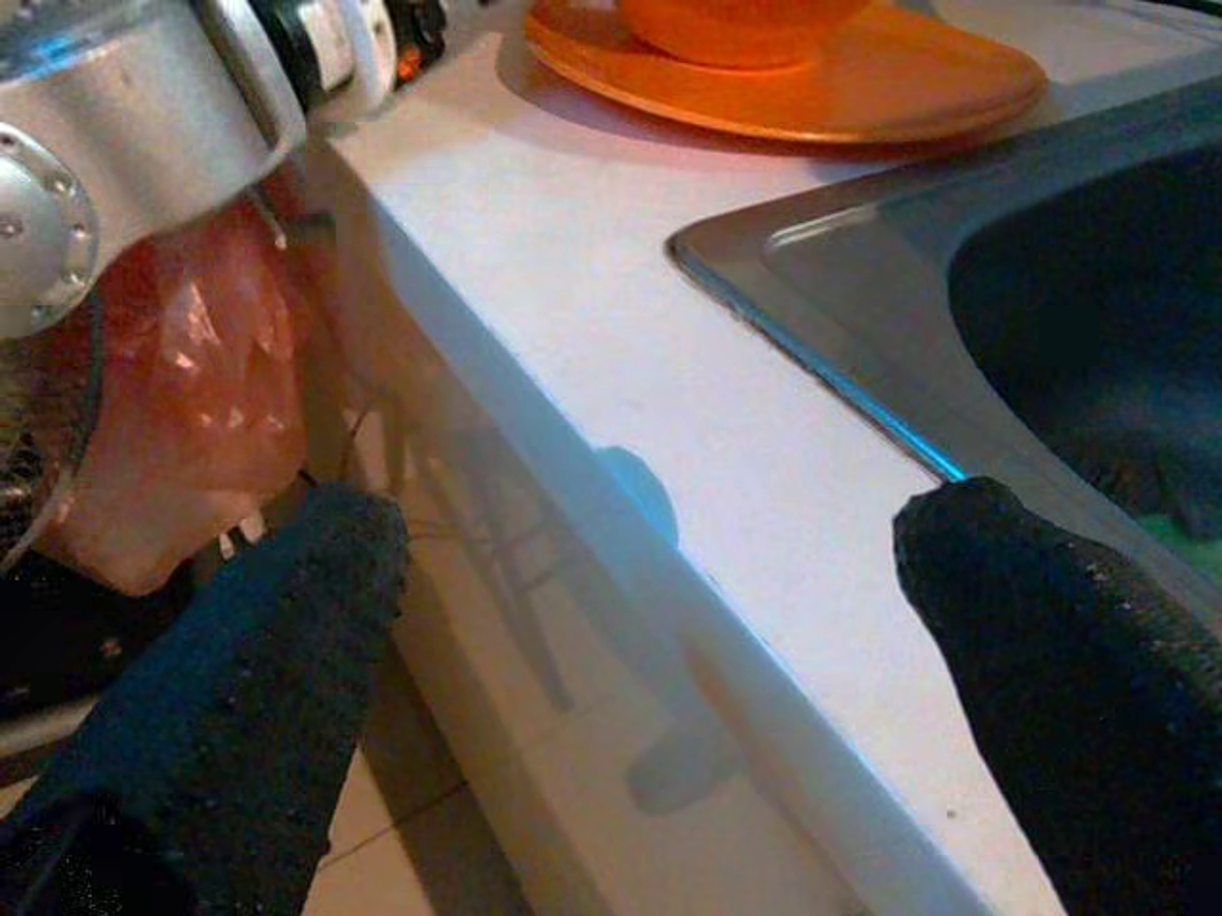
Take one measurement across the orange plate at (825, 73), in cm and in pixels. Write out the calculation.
Physical size ≈ 20.9 cm
Opposite edges: (551, 68), (1046, 78)
Apparent size = sqrt((1046 - 551)^2 + (78 - 68)^2) = 495 px
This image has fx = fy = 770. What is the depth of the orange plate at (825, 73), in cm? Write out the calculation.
Distance from the camera = focal length * physical size / apparent size = 770 * 20.9 / 495 = 32.5 cm
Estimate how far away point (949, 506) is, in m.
0.091
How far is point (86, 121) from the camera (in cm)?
18.0
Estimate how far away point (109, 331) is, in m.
0.422
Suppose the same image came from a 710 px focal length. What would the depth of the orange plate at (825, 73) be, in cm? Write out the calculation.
Distance from the camera = focal length * physical size / apparent size = 710 * 20.9 / 495 = 30.0 cm
